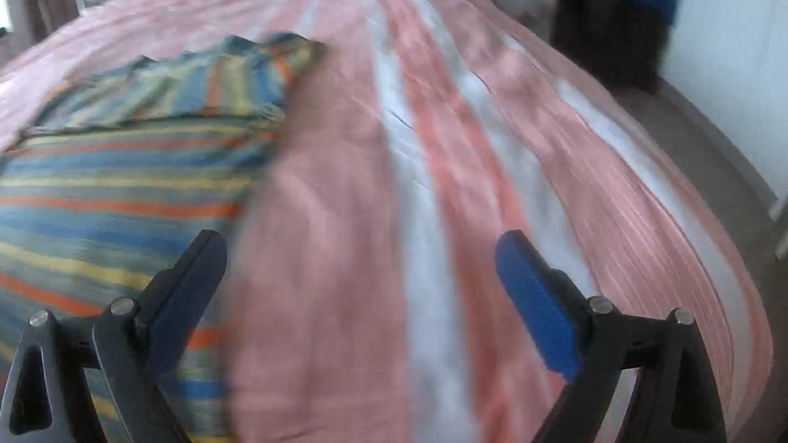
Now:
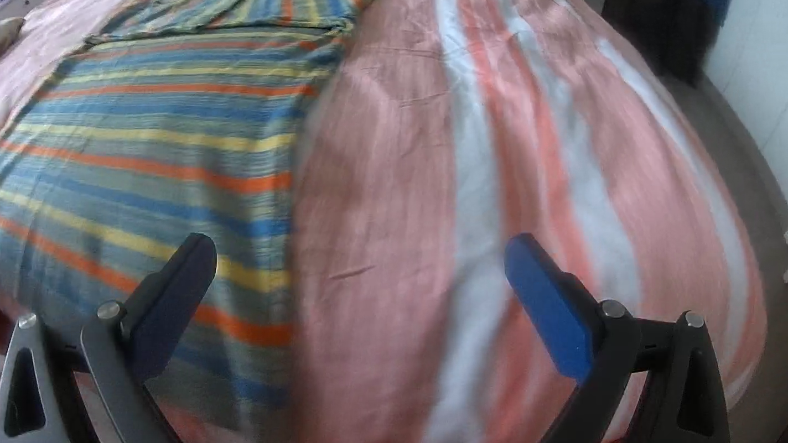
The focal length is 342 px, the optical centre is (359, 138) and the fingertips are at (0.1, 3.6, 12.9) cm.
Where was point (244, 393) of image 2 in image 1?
out of view
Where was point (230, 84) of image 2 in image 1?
[152, 200]
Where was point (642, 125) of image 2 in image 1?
[625, 190]
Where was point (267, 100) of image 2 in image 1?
[187, 223]
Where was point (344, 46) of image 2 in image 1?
[273, 141]
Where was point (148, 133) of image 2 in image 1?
[71, 264]
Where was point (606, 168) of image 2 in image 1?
[589, 255]
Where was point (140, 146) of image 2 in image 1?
[65, 279]
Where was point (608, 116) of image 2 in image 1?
[585, 186]
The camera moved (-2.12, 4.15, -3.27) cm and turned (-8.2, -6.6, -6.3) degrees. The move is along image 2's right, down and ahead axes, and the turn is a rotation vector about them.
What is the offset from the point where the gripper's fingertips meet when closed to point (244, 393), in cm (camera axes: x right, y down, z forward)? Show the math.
Same point in image 1: out of view, so can't triangulate
Depth ≈ 11.4 cm
Right of the camera ≈ -5.1 cm
Down from the camera ≈ 11.3 cm
From the fingertips = (right, down, depth) - fingertips = (-5.1, 11.3, 11.4) - (0.1, 3.6, 12.9) = (-5.2, 7.7, -1.5) cm
Between the fingers? no
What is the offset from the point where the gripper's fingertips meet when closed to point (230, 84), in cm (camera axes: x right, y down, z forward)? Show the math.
Same point in image 1: (152, 200)
Lens distortion: too large to triangulate
Depth ≈ 25.3 cm
Right of the camera ≈ -10.1 cm
Down from the camera ≈ -4.2 cm
From the fingertips = (right, down, depth) - fingertips = (-10.1, -4.2, 25.3) - (0.1, 3.6, 12.9) = (-10.2, -7.8, 12.4) cm
Between the fingers? no
